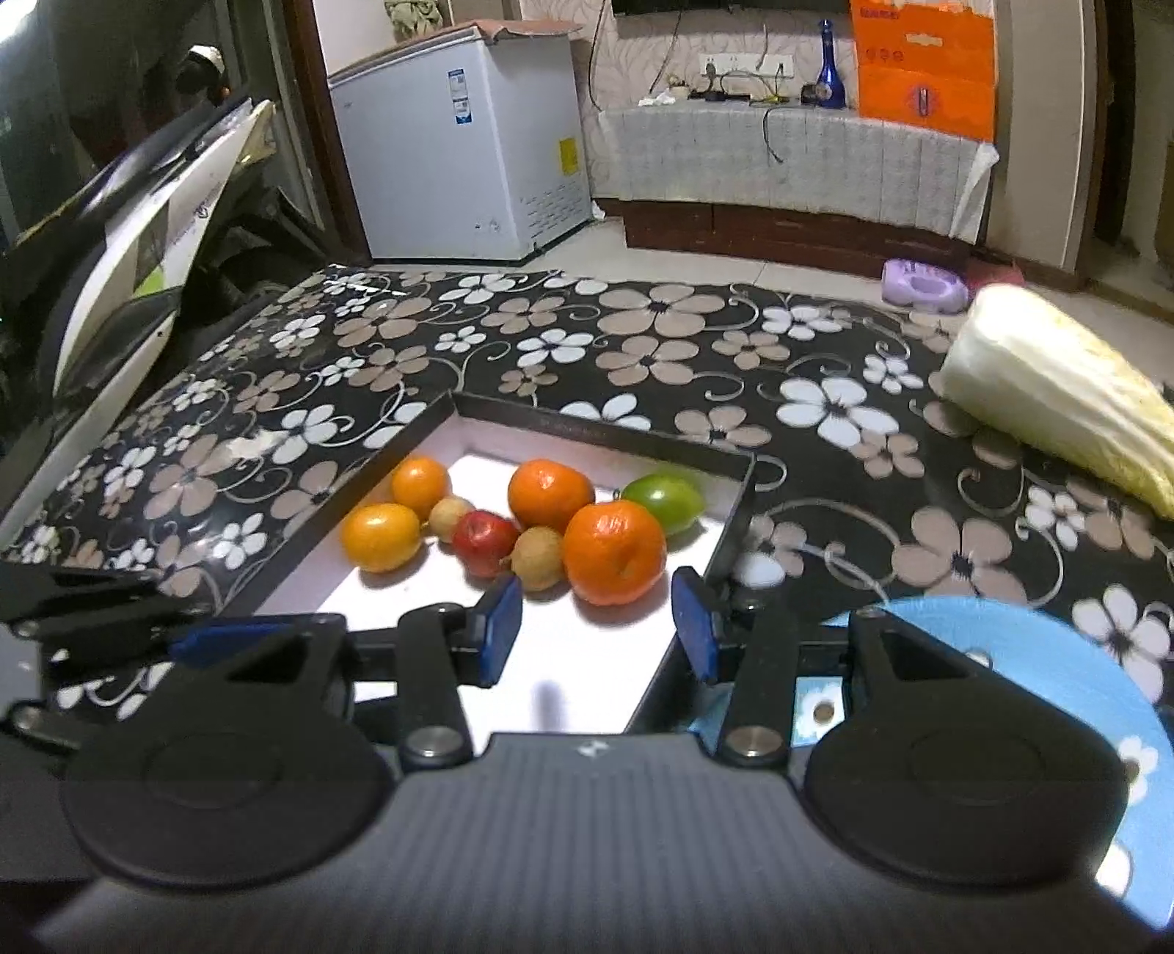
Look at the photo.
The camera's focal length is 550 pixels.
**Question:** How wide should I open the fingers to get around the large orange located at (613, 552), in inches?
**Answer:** 1.6 in

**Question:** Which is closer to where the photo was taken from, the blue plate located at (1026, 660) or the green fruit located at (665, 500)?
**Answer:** the blue plate

